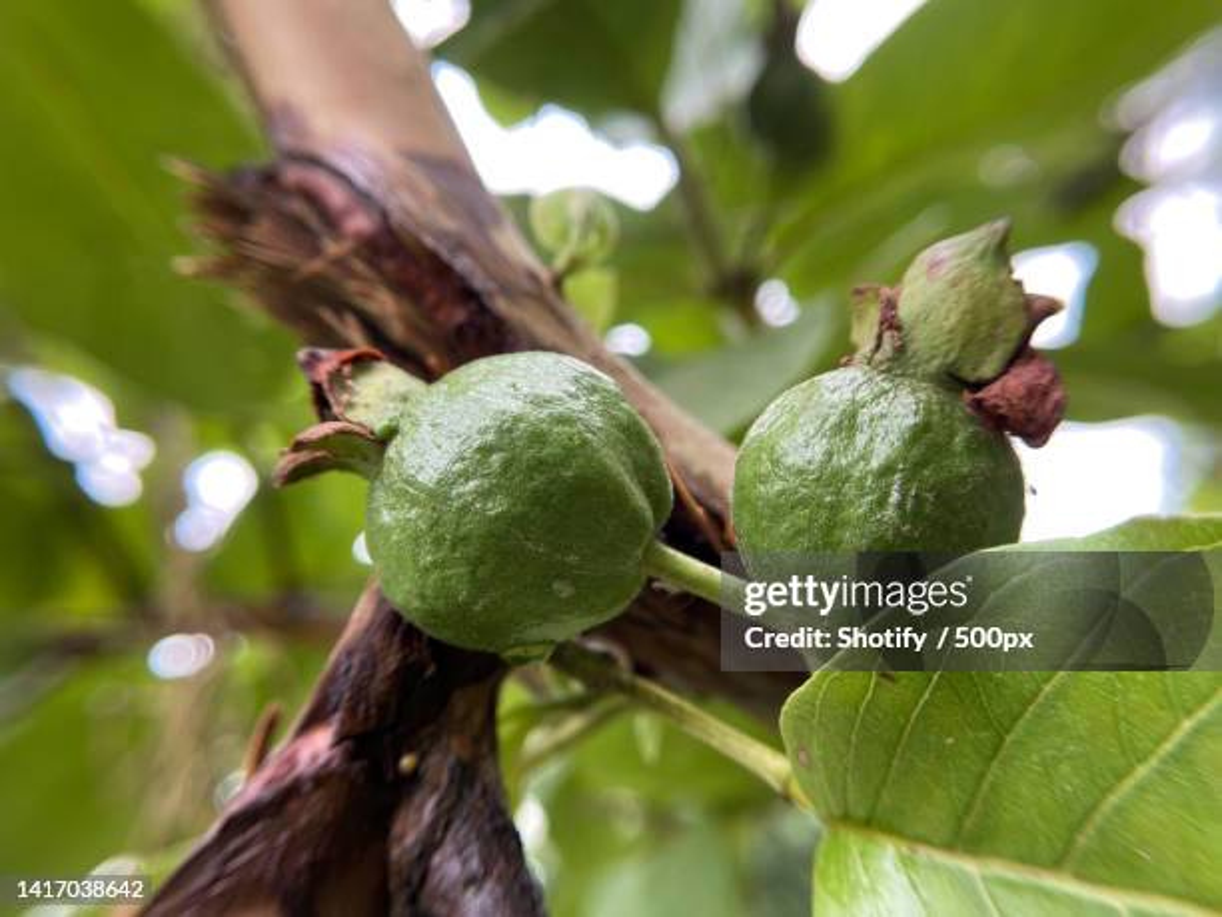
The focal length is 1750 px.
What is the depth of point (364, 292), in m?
0.20
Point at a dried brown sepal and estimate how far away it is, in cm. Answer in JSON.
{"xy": [330, 452], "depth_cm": 16.3}
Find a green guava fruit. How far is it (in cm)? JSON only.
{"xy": [909, 420], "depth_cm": 15.2}
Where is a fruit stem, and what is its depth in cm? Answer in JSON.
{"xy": [681, 718], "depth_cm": 18.1}
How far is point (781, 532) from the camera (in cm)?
15.2
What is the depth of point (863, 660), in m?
0.15
